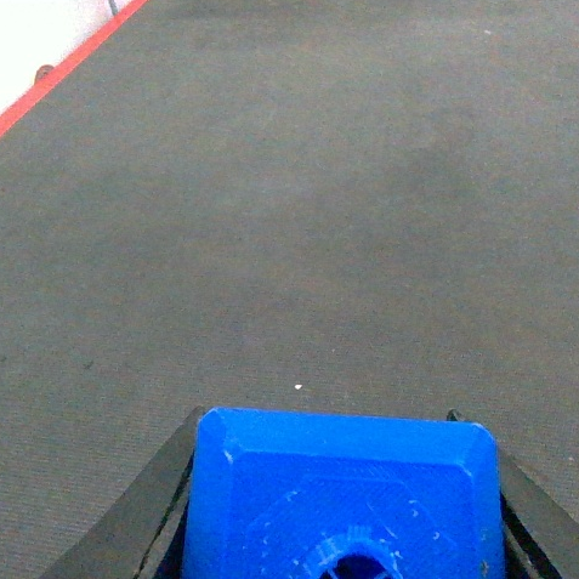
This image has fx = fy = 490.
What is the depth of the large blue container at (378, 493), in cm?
7.0
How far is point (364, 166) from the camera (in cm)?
47.4
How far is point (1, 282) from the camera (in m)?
0.417
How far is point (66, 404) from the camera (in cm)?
32.2
